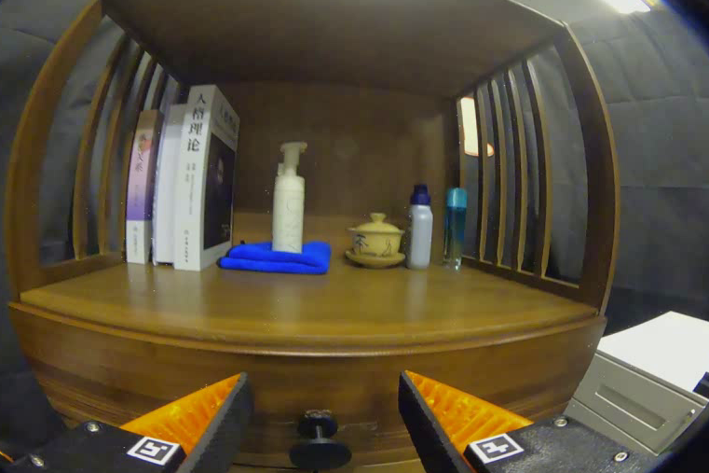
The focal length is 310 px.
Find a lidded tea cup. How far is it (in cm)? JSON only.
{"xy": [375, 242], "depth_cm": 41.9}
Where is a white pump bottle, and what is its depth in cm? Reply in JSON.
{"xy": [289, 200], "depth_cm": 40.7}
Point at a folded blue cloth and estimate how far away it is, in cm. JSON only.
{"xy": [276, 257], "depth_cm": 37.7}
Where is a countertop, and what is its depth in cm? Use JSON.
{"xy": [315, 307], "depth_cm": 24.6}
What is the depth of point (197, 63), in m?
0.378
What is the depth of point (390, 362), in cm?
17.7
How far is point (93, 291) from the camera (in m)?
0.219
